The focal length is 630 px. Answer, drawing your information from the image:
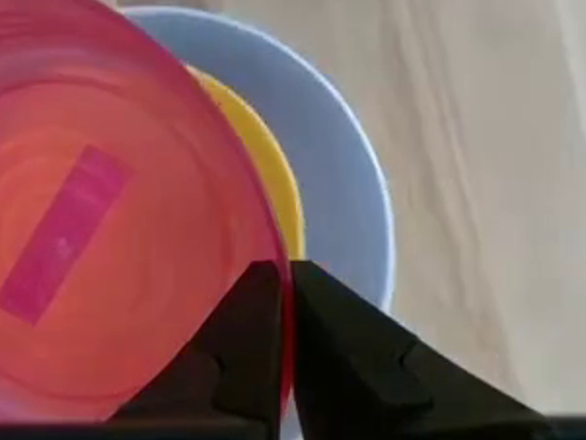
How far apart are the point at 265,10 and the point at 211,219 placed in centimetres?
15.4

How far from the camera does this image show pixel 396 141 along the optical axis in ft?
0.871

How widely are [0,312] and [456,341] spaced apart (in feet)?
0.594

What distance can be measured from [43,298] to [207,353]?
88mm

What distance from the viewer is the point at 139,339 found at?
0.142 meters

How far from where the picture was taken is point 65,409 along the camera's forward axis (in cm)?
14.3

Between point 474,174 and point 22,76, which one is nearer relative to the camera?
point 22,76

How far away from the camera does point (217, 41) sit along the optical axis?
0.205 m

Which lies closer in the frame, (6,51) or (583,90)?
(6,51)

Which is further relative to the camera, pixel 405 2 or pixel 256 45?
pixel 405 2

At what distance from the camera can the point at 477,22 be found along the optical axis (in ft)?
0.874

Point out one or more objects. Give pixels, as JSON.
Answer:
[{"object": "yellow-orange bowl", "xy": [273, 185]}]

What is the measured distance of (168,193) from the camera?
0.459 feet

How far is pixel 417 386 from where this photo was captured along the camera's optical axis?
0.066 m

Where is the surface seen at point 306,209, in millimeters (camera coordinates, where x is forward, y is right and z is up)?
(207, 4, 4)

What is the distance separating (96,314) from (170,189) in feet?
0.111

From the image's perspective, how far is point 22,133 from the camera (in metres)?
0.138

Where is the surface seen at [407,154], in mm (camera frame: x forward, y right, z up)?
(265, 46, 27)
